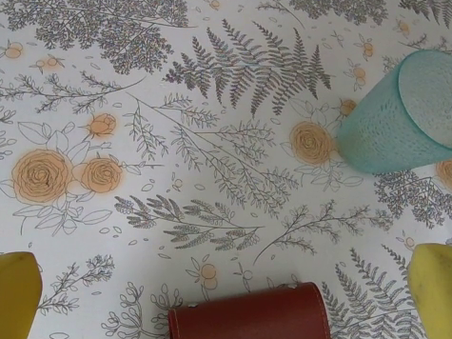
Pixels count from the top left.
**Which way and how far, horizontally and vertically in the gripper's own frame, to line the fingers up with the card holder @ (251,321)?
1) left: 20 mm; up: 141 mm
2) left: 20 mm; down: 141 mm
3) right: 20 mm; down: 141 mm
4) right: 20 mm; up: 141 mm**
3) right: 20 mm; down: 141 mm

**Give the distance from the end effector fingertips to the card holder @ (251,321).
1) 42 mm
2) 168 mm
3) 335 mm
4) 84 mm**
2) 168 mm

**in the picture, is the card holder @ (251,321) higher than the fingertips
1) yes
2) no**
2) no

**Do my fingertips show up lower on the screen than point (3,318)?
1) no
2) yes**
1) no

